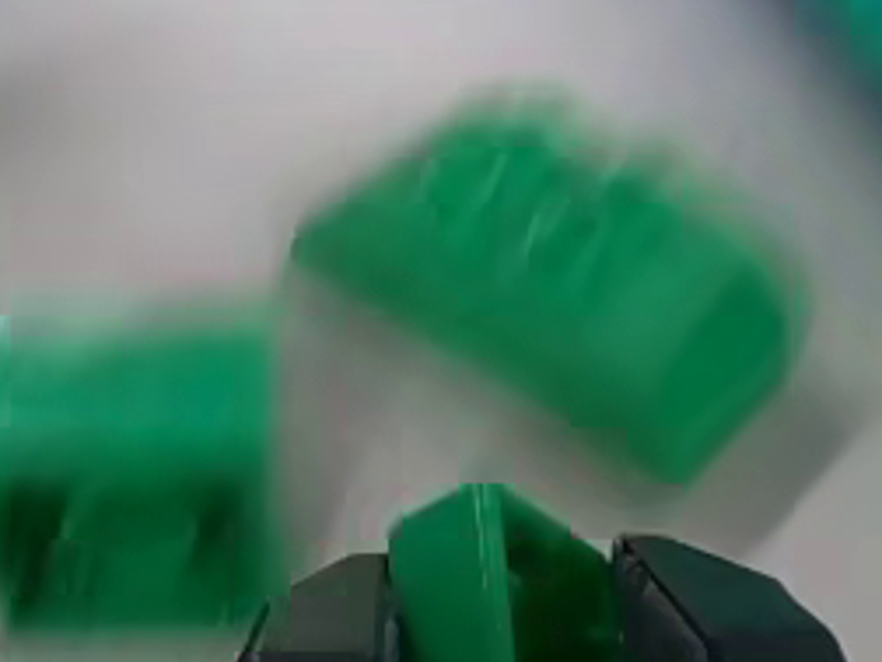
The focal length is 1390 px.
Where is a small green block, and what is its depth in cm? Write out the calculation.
Location: (565, 257)
Edges: (399, 161), (774, 386)
Size in the image = sqrt((774 - 399)**2 + (386 - 161)**2) = 437 px
Physical size ~ 5.6 cm
Distance = focal length * physical size / size in the image = 1390 * 5.6 / 437 = 17.8 cm
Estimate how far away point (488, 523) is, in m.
0.091
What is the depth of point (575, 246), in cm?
16.9
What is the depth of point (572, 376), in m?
0.164
